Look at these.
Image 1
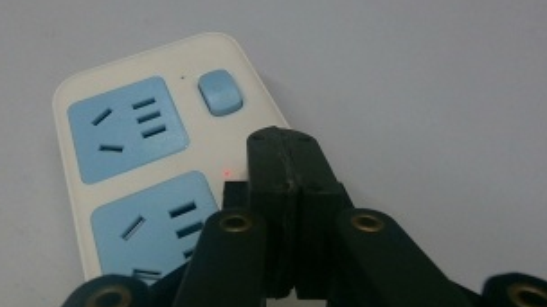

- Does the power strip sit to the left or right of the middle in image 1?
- left
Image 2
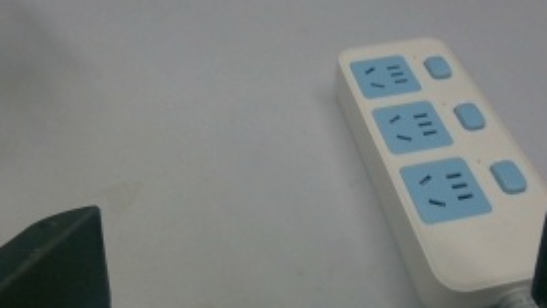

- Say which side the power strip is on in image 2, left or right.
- right
